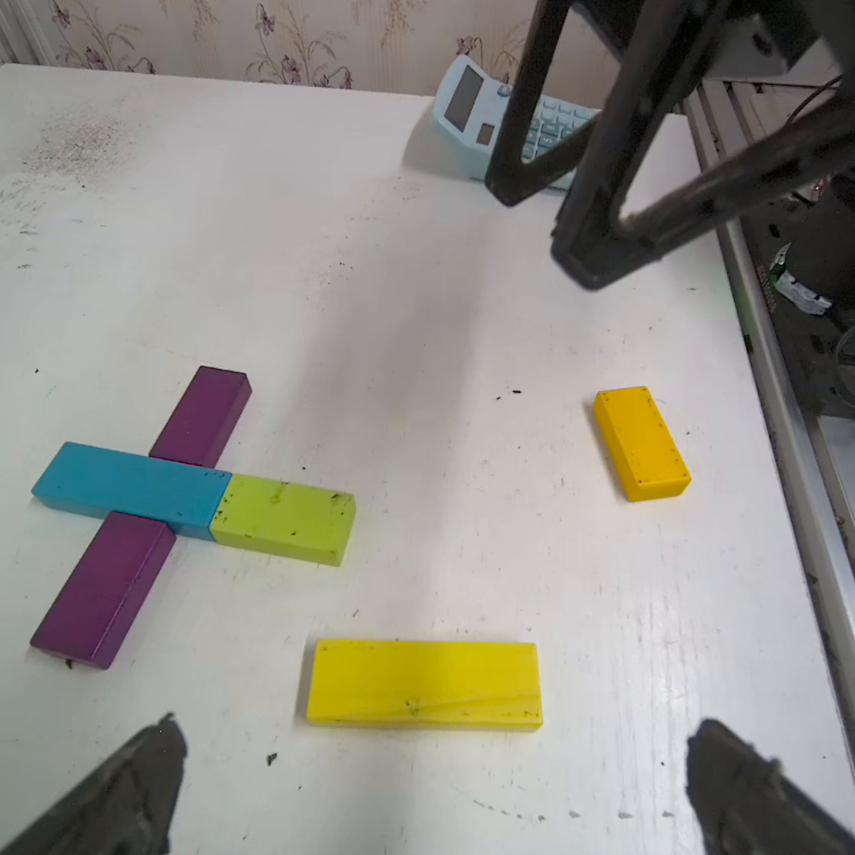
What's the horizontal offset of the yellow block at (x=393, y=685) from the tool tip in this view (mm)? Roughly is fine. Write numbers in words.
Answer: left by sixteen millimetres
Need to know: does aligning with the purple bar at (x=198, y=431) require a leftward move of the jaws? Yes or no?
Answer: yes
L/R offset to the blue block at (x=95, y=483) from the tips (mm)? Roughly is fine. Write numbers in words.
Answer: left by one hundred sixty-two millimetres
What is the lateral distance, with direction, from the gripper tips to the long block at (x=275, y=518) (mm)? Roughly is fine. Write numbers in words.
Answer: left by seventy-three millimetres
How much farther forward along the gripper's pointing direction is the blue block at (x=95, y=483) than the fingertips (mm)? Roughly is fine. Write numbers in words.
Answer: one hundred fifty-four millimetres
Would the yellow block at (x=393, y=685) remain out ahead of the end effector after it moves 100 millimetres forward? Yes or no?
Answer: no
